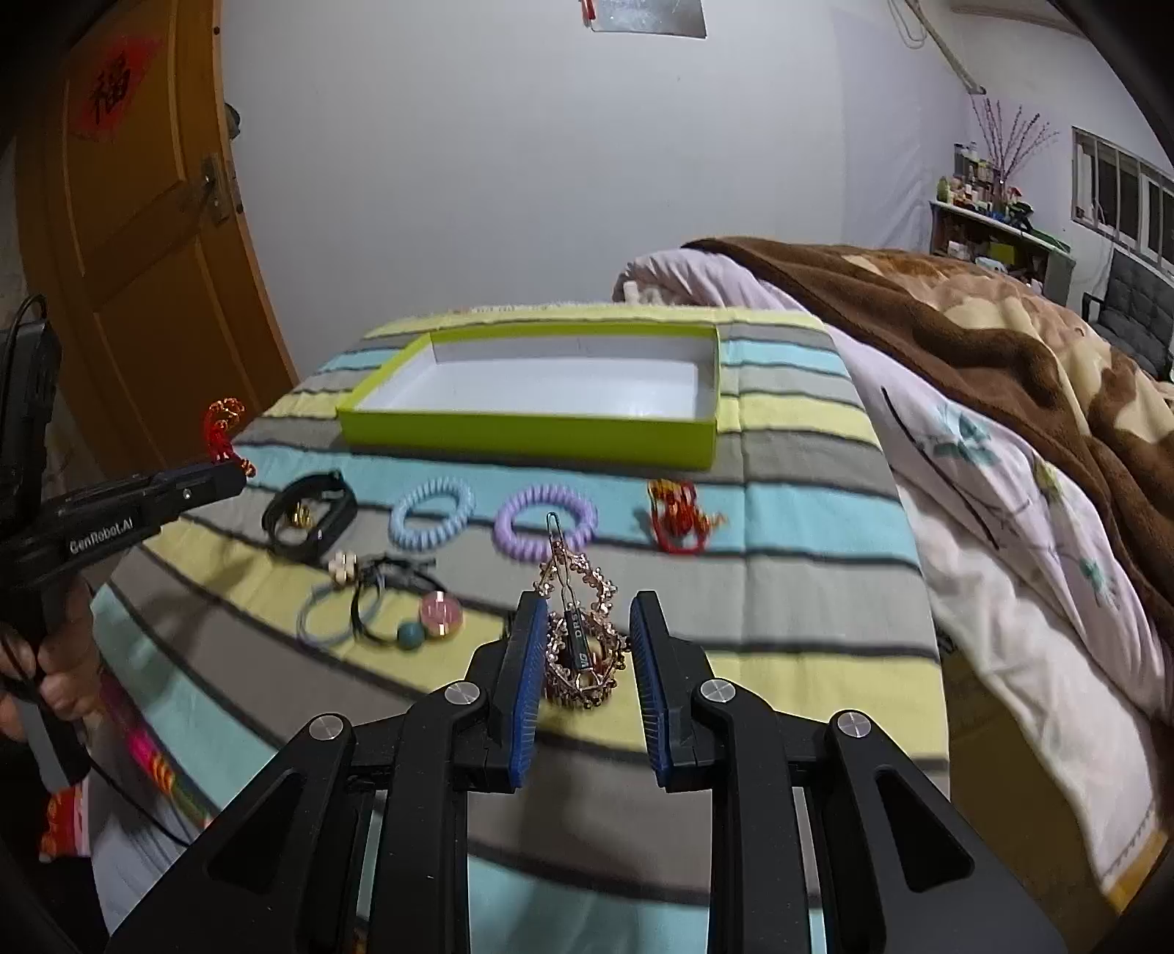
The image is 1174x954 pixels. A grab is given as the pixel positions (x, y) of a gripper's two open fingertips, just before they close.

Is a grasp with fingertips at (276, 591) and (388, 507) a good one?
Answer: No

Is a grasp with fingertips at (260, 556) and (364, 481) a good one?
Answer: Yes

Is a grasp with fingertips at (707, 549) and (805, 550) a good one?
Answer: No

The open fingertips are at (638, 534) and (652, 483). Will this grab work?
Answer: No

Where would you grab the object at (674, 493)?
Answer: [[614, 508], [737, 511]]

